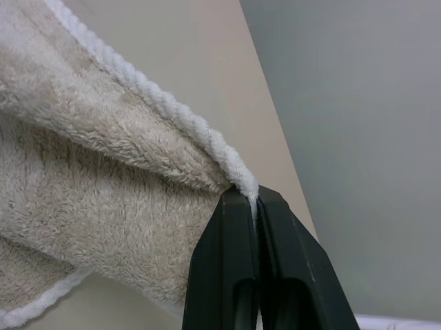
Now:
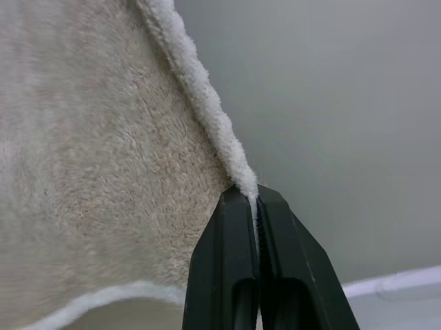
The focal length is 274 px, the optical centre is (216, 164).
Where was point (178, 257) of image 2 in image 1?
hidden
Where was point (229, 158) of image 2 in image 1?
moved
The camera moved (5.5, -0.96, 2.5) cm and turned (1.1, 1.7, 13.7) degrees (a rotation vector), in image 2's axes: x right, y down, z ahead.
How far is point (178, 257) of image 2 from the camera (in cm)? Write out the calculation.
In image 1: hidden, so can't triangulate
Estimated depth ≈ 10.9 cm
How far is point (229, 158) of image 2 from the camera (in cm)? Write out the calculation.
In image 1: it moved, so can't triangulate
Estimated depth ≈ 8.3 cm
